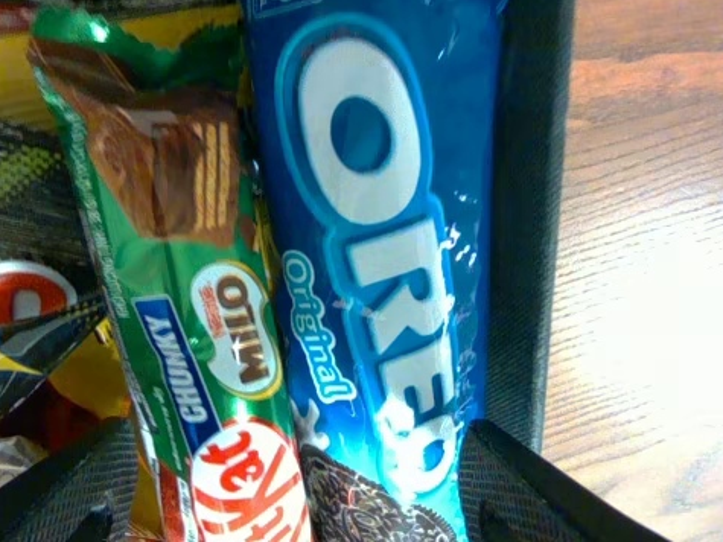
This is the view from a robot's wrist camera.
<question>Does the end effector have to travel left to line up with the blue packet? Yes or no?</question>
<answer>No.</answer>
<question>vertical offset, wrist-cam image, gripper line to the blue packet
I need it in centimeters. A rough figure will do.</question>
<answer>up: 7</answer>
